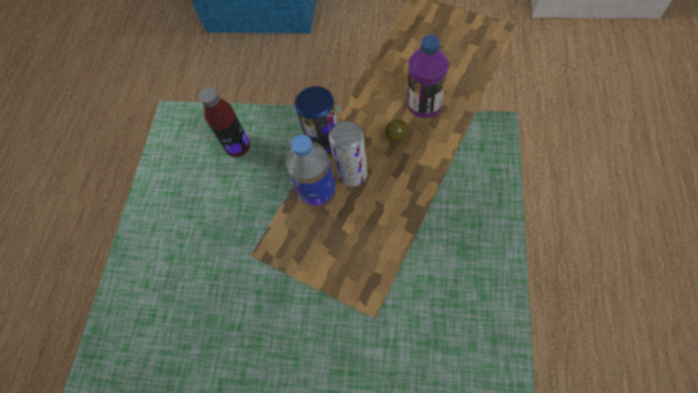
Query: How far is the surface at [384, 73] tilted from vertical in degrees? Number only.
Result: 90
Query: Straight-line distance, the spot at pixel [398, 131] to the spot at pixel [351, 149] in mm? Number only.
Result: 146
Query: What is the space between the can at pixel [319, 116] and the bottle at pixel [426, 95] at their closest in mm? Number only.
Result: 139
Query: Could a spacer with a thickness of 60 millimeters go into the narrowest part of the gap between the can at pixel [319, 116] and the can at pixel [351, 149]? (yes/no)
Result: No.
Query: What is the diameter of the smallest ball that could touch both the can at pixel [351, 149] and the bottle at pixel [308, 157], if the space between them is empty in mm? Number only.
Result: 11
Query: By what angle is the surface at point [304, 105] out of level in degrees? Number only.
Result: 1
